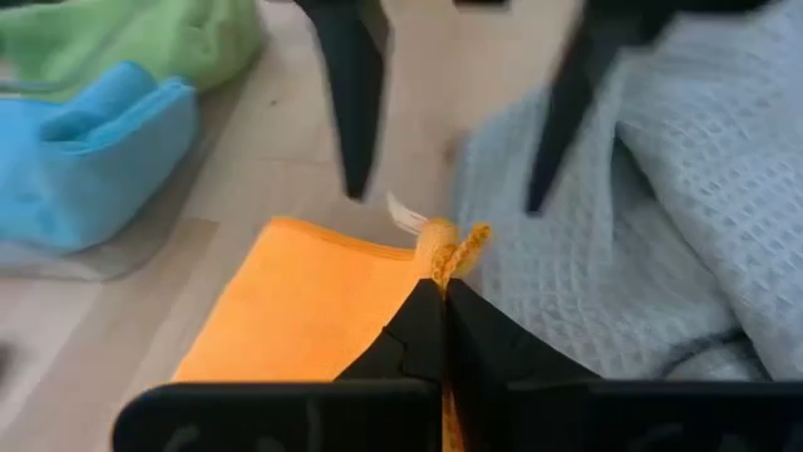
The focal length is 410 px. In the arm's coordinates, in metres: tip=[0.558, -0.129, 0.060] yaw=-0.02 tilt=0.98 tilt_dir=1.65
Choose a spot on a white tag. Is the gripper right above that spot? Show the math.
White tag: pixel (408, 219)
Spot straight below the gripper: (452, 359)
Error right in the picture ≈ -0.017 m
Error up in the picture ≈ 0.069 m
Picture right, in the arm's axes = (cos(yaw), sin(yaw)) = (cos(-0.02), sin(-0.02)) = (1.000, -0.020)
Picture up, in the arm's axes = (-sin(yaw), cos(yaw)) = (0.020, 1.000)
Move = error right * picture right + error up * picture up = -0.017 * (1.000, -0.020) + 0.069 * (0.020, 1.000) = (-0.016, 0.069) m
Goal = tip + move = (0.558, -0.129) + (-0.016, 0.069) = (0.542, -0.060) m
Distance to move = sqrt((-0.016)^2 + 0.069^2) = 0.071 m
Lined up (within 0.02 m)? 0.071 >= 0.02, so no
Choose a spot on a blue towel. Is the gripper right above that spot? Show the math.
Blue towel: pixel (93, 150)
Spot straight below the gripper: (452, 359)
Error right in the picture ≈ -0.154 m
Error up in the picture ≈ 0.086 m
Picture right, in the arm's axes = (cos(yaw), sin(yaw)) = (cos(-0.02), sin(-0.02)) = (1.000, -0.020)
Picture up, in the arm's axes = (-sin(yaw), cos(yaw)) = (0.020, 1.000)
Move = error right * picture right + error up * picture up = -0.154 * (1.000, -0.020) + 0.086 * (0.020, 1.000) = (-0.152, 0.089) m
Goal = tip + move = (0.558, -0.129) + (-0.152, 0.089) = (0.406, -0.040) m
Distance to move = sqrt((-0.152)^2 + 0.089^2) = 0.176 m
Lined up (within 0.02 m)? 0.176 >= 0.02, so no
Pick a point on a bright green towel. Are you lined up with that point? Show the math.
Bright green towel: pixel (191, 38)
Spot straight below the gripper: (452, 359)
Error right in the picture ≈ -0.152 m
Error up in the picture ≈ 0.201 m
Picture right, in the arm's axes = (cos(yaw), sin(yaw)) = (cos(-0.02), sin(-0.02)) = (1.000, -0.020)
Picture up, in the arm's axes = (-sin(yaw), cos(yaw)) = (0.020, 1.000)
Move = error right * picture right + error up * picture up = -0.152 * (1.000, -0.020) + 0.201 * (0.020, 1.000) = (-0.148, 0.204) m
Goal = tip + move = (0.558, -0.129) + (-0.148, 0.204) = (0.410, 0.075) m
Distance to move = sqrt((-0.148)^2 + 0.204^2) = 0.252 m
Lined up (within 0.02 m)? 0.252 >= 0.02, so no
